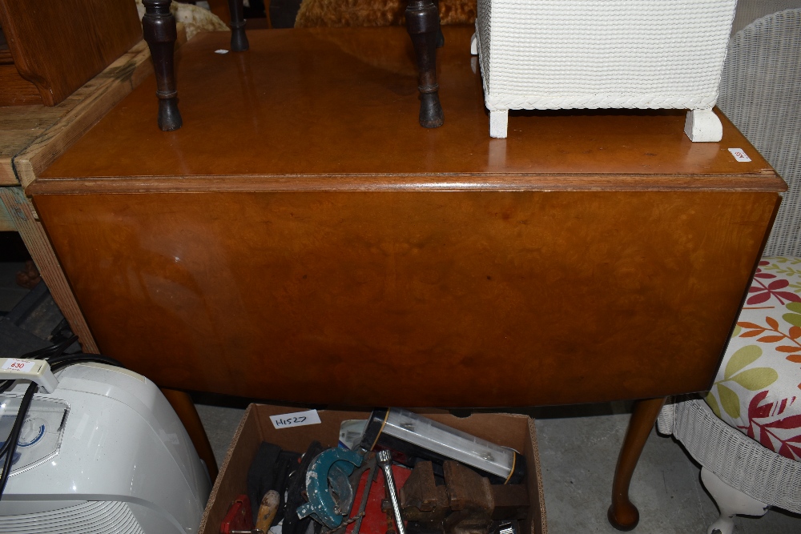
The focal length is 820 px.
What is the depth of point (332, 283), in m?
0.97
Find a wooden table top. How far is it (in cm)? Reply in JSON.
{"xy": [376, 127], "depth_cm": 101.8}
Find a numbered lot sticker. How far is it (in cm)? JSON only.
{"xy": [295, 419], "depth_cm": 129.3}
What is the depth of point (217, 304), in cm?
99.7
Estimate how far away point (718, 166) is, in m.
0.91
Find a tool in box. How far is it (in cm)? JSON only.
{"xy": [439, 446], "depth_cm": 122.2}
